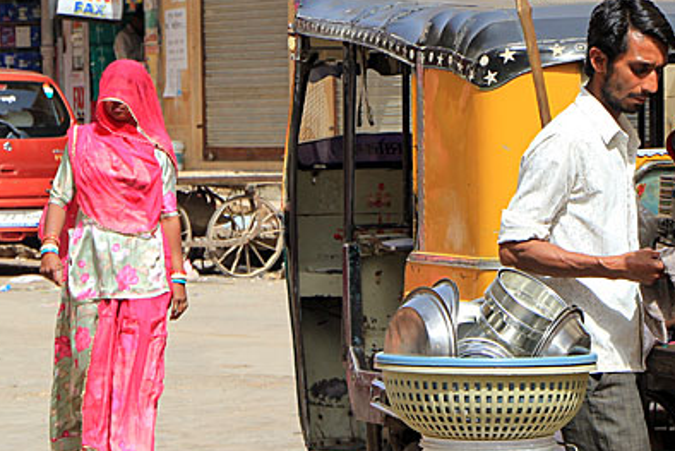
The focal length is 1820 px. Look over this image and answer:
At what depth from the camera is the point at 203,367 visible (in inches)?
464

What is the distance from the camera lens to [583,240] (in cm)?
458

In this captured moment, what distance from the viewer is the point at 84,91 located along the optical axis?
22.6m

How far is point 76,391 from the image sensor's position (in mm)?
8237

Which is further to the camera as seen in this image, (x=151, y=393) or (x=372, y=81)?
(x=372, y=81)

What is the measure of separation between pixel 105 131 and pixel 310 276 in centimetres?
134

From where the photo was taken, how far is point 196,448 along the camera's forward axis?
9.08m

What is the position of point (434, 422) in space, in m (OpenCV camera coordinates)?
(0.22, 0.44, 4.07)

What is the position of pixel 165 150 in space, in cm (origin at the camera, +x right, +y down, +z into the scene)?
(-79, -35, 833)

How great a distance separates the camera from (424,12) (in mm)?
6503

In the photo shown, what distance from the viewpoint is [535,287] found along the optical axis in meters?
4.36

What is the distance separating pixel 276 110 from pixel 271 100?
132 mm

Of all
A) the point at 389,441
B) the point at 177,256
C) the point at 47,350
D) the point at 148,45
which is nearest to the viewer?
the point at 389,441

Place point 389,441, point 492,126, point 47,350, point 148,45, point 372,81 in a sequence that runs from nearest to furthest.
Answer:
point 492,126, point 389,441, point 47,350, point 372,81, point 148,45

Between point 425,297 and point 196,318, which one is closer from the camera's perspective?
point 425,297

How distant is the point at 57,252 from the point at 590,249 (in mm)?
4042

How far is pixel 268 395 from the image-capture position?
10.7m

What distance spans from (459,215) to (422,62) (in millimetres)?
590

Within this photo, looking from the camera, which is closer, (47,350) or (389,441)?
(389,441)

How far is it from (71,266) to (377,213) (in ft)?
5.07

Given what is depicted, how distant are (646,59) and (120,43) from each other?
17783mm

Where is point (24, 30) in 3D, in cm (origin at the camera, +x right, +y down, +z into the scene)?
(-407, -254, 2365)

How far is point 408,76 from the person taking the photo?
6852mm
